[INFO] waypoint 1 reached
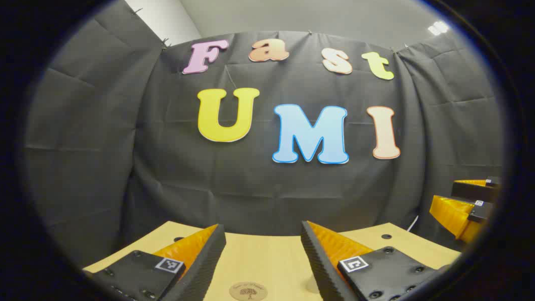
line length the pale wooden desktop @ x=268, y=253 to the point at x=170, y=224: 507 millimetres
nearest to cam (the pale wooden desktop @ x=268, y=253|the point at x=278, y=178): the pale wooden desktop @ x=268, y=253
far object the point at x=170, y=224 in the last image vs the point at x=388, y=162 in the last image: the point at x=388, y=162 in the last image
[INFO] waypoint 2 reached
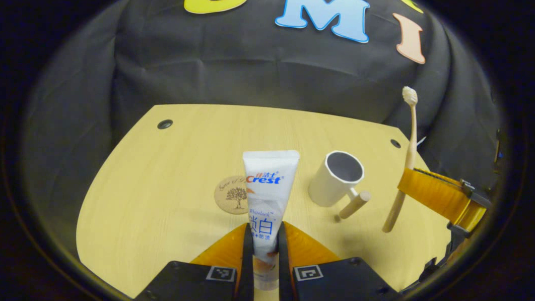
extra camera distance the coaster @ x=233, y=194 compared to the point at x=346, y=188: 63 millimetres
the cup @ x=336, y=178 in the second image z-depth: 254 millimetres
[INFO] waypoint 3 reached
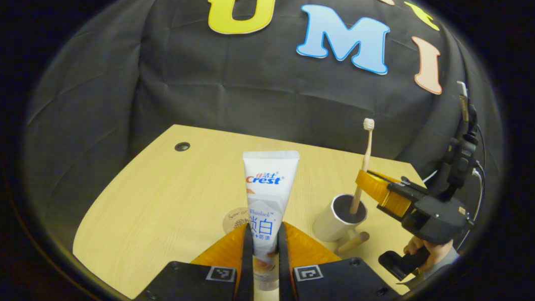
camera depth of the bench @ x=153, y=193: 346 millimetres
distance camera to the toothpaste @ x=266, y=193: 96 millimetres
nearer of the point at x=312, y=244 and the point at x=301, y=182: the point at x=312, y=244
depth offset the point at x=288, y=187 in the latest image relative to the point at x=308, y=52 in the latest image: -446 millimetres
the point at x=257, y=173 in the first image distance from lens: 817 millimetres
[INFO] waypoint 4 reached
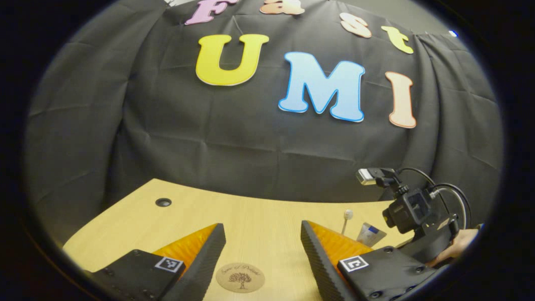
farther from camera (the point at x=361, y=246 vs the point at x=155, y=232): the point at x=155, y=232
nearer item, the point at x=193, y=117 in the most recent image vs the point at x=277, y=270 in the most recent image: the point at x=277, y=270 in the most recent image
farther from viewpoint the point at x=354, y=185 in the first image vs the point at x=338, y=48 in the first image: the point at x=338, y=48 in the first image
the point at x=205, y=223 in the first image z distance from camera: 771 millimetres
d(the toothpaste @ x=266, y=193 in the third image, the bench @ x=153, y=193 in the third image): 412 millimetres
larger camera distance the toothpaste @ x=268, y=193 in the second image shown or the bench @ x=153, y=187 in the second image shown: the bench
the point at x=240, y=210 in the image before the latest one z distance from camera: 359 millimetres
